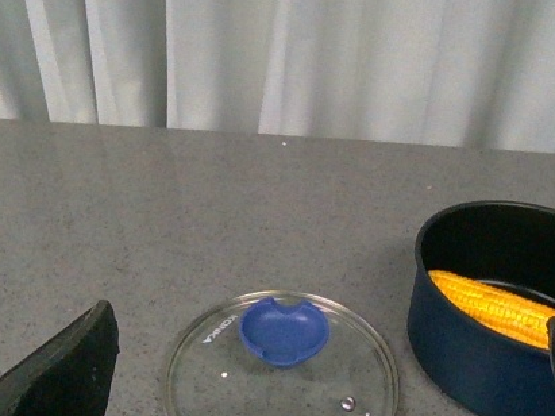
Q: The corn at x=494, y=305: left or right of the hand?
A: Right
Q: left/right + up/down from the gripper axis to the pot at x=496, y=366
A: Right by 127 millimetres; down by 182 millimetres
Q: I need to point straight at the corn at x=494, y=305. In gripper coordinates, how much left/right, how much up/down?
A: Right by 141 millimetres; down by 173 millimetres
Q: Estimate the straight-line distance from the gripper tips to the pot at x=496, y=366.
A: 276 millimetres
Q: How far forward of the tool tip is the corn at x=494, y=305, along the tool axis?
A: 210 millimetres
